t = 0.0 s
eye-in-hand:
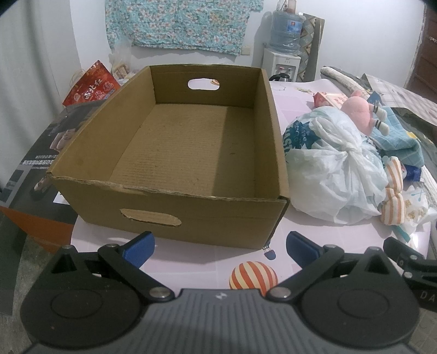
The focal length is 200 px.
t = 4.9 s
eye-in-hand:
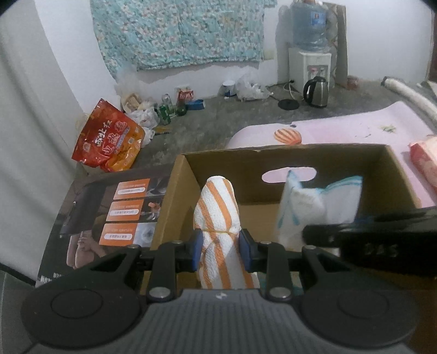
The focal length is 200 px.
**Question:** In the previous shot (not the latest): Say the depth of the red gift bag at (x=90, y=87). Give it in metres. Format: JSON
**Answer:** {"result_m": 1.084}

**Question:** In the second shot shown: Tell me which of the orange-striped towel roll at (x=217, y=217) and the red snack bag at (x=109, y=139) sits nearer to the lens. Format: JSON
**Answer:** {"result": "orange-striped towel roll"}

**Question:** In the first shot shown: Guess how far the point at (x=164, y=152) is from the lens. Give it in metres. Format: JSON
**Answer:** {"result_m": 0.372}

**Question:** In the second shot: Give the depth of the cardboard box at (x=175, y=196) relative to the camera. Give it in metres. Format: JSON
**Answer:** {"result_m": 0.226}

